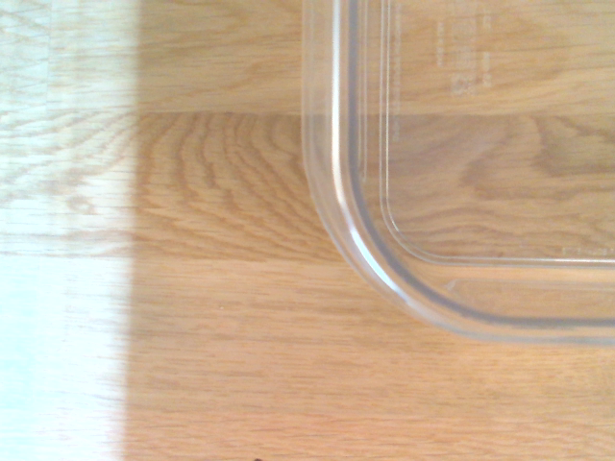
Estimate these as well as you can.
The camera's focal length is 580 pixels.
Please estimate how far the container at 357,245 lies from the spot at pixel 156,361. Answer in a sentence.
=> The spot at pixel 156,361 lies at a distance from the container at 357,245 of about 80 millimetres.
From this vantage point, how far off is the container at 357,245? Answer in a sentence.
=> The container at 357,245 appears at a camera distance of 202 millimetres.
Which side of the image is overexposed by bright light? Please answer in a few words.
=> The left side.
In this picture, how far from the camera is the spot at pixel 436,142? Answer in a sentence.
=> The spot at pixel 436,142 sits 204 millimetres from the camera.
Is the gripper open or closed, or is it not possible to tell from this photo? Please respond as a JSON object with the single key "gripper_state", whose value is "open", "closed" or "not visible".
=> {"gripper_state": "not visible"}
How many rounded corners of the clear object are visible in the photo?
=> One rounded corner is visible.
